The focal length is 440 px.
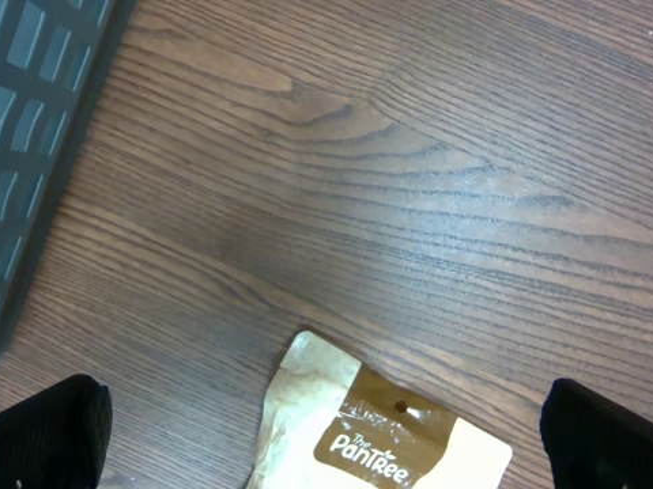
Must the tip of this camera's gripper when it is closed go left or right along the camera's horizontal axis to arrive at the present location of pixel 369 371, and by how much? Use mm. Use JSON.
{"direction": "right", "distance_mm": 30}

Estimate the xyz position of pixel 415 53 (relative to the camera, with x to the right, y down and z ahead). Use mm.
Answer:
(54, -117, 270)

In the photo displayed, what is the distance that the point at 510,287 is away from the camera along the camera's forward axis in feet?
0.914

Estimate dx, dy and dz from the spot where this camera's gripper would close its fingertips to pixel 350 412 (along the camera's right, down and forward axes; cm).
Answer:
(1.8, 6.8, 17.3)

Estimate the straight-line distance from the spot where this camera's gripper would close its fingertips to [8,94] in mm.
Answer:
185

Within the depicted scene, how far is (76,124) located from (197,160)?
2.77 inches

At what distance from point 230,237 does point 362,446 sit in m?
0.153

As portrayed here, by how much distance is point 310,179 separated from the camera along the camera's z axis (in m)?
0.276

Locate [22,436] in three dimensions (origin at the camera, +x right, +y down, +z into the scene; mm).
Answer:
(-52, 33, 73)

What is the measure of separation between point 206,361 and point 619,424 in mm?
252

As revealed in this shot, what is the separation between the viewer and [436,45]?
270mm

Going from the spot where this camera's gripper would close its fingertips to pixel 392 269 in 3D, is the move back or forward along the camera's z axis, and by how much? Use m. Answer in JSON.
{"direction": "forward", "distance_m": 0.184}

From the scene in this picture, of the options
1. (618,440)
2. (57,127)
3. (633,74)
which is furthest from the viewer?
(633,74)

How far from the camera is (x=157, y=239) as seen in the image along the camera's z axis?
0.921ft

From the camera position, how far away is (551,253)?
27.7cm

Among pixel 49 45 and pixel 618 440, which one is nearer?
pixel 618 440

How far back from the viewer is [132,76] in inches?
10.79

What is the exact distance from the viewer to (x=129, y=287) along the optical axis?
0.283 m

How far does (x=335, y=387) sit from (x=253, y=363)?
5.5cm

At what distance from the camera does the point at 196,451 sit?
0.953 feet

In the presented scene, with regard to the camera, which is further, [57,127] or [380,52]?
[380,52]

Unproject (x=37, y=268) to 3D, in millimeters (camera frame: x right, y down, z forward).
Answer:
(-190, 16, 283)

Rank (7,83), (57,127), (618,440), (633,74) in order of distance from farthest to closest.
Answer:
(633,74) → (57,127) → (7,83) → (618,440)

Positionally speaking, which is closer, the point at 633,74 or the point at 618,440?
the point at 618,440

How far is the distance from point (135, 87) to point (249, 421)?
22.7 cm

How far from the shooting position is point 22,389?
29.1cm

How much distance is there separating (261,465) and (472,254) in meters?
0.193
